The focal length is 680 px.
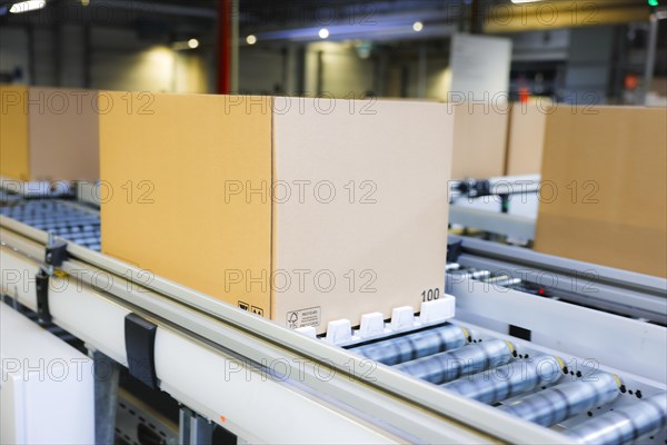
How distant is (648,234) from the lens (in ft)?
5.76

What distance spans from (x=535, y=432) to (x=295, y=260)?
546mm

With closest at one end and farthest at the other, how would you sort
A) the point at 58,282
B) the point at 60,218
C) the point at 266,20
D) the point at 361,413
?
the point at 361,413 → the point at 58,282 → the point at 60,218 → the point at 266,20

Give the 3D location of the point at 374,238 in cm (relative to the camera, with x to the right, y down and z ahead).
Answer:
(8, 3, 136)

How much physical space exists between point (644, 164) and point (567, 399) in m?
0.84

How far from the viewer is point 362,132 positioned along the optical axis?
1.29 metres

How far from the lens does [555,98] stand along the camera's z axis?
11422 millimetres

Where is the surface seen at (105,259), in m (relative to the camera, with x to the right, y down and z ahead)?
(-0.54, 0.09, 1.61)

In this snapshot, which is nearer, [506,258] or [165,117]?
[165,117]

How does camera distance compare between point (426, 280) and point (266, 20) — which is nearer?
point (426, 280)

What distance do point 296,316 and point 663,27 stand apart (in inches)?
419

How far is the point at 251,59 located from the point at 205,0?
282 cm

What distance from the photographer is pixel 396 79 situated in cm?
1580

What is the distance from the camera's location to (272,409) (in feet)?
3.82

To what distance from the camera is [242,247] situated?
127 centimetres

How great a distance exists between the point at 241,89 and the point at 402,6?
4.42m

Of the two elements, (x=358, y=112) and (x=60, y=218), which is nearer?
(x=358, y=112)

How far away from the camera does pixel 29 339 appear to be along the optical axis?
1.74 meters

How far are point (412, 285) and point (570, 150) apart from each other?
769mm

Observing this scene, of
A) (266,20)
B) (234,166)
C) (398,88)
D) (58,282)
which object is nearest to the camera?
(234,166)

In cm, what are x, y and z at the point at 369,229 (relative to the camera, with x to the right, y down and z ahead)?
(7, 1, 135)

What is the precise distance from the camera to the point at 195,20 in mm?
13578

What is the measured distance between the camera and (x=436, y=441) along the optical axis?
0.92 m
